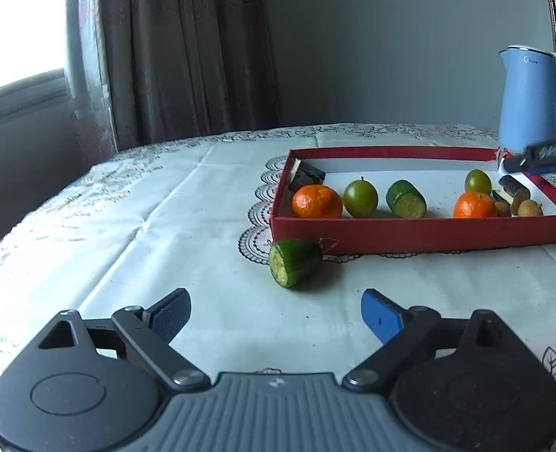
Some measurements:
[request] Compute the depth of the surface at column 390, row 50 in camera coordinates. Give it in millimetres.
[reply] Roughly 1004 mm from the viewpoint.
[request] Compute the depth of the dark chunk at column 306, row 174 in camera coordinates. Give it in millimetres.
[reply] Roughly 292 mm from the viewpoint.
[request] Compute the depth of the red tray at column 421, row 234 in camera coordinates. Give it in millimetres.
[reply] Roughly 210 mm from the viewpoint.
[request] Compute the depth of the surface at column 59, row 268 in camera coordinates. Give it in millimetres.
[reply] Roughly 242 mm from the viewpoint.
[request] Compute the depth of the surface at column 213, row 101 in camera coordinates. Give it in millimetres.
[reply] Roughly 958 mm from the viewpoint.
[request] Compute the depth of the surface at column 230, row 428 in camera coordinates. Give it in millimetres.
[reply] Roughly 46 mm from the viewpoint.
